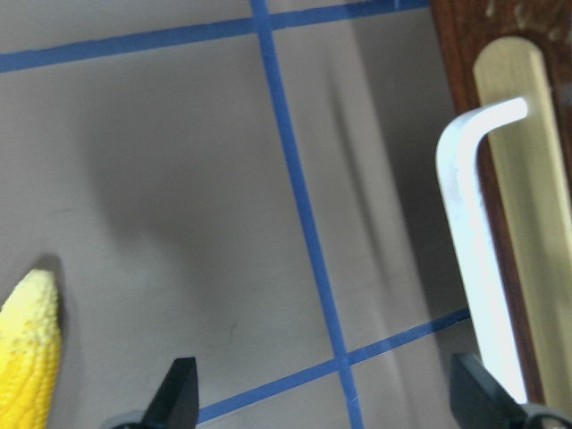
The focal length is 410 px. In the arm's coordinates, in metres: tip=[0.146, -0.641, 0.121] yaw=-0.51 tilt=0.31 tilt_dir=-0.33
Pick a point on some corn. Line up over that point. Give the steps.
Corn: pixel (30, 339)
Spot straight below the gripper: (253, 291)
Offset right in the image: about -0.124 m
Offset up in the image: about -0.006 m
Image right, in the arm's axes = (cos(yaw), sin(yaw)) = (cos(-0.51), sin(-0.51)) = (0.873, -0.488)
Image up, in the arm's axes = (-sin(yaw), cos(yaw)) = (0.488, 0.873)
Move = offset right * image right + offset up * image up = -0.124 * (0.873, -0.488) + (-0.006) * (0.488, 0.873) = (-0.111, 0.055) m
New position = tip + move = (0.146, -0.641) + (-0.111, 0.055) = (0.035, -0.586) m
Distance to move = sqrt((-0.111)^2 + 0.055^2) = 0.124 m
Already lined up (within 0.02 m)? 0.124 >= 0.02, so no
